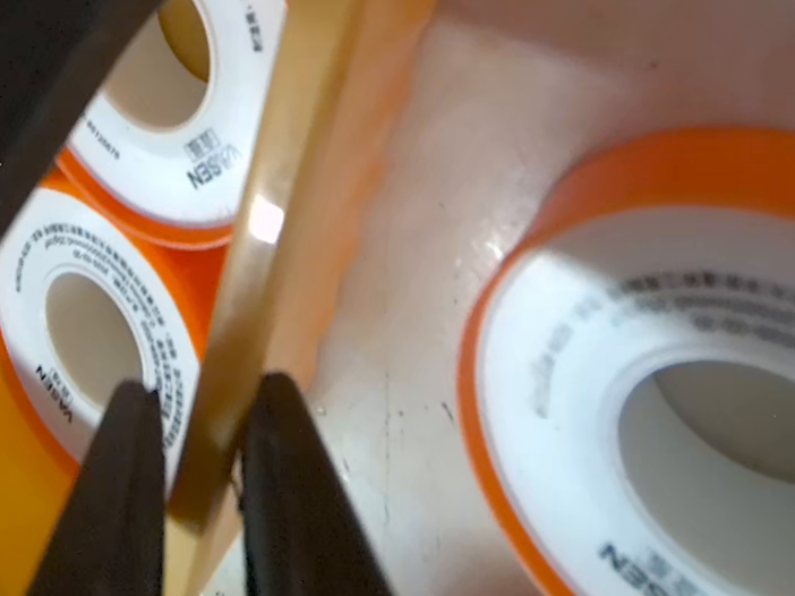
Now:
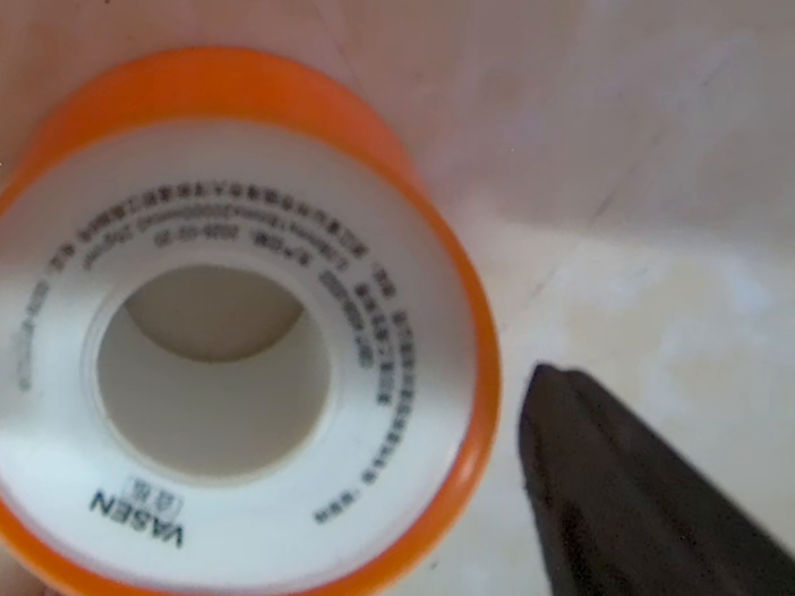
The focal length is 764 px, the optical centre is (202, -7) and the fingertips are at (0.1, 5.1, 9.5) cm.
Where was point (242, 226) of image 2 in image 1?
out of view
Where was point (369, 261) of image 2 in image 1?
out of view
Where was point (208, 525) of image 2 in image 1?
out of view
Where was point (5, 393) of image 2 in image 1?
[521, 413]
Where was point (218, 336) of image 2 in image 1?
[766, 447]
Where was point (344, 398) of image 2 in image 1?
out of view
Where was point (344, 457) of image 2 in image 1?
out of view
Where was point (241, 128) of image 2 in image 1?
out of view
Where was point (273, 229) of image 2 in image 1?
out of view
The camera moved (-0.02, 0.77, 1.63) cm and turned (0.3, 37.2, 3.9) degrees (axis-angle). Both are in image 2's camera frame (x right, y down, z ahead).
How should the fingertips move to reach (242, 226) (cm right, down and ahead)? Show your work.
In image 1: out of view, so can't triangulate
Depth by eye: about 9.4 cm
Right of the camera: about 0.5 cm
Down from the camera: about 2.7 cm
From the fingertips = (right, down, depth) - fingertips = (0.5, 2.7, 9.4) - (0.1, 5.1, 9.5) = (0.4, -2.4, -0.1) cm
Between the fingers? no
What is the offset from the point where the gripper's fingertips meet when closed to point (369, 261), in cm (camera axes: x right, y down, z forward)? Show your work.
In image 1: out of view, so can't triangulate
Depth by eye: about 9.5 cm
Right of the camera: about 2.1 cm
Down from the camera: about 3.1 cm
From the fingertips = (right, down, depth) - fingertips = (2.1, 3.1, 9.5) - (0.1, 5.1, 9.5) = (2.0, -2.0, 0.0) cm
Between the fingers? maybe
